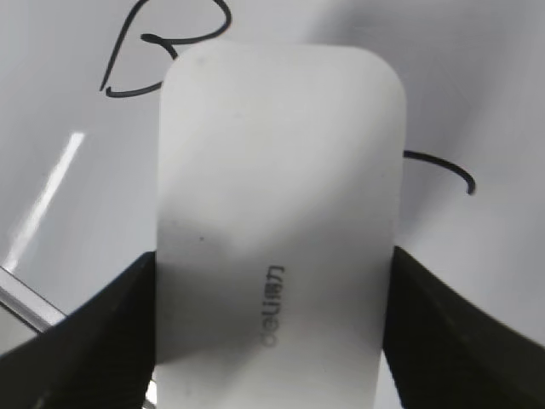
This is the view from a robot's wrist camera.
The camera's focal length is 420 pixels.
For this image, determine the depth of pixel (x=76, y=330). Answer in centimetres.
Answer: approx. 7.8 centimetres
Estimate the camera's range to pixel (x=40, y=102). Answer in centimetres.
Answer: approx. 25.3 centimetres
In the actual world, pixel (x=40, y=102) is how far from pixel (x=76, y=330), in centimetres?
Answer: approx. 21.7 centimetres
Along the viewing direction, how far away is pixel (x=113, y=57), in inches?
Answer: approx. 9.6 inches
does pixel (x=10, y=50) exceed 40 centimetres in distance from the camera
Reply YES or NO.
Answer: NO
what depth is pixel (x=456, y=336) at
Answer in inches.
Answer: approx. 3.0 inches
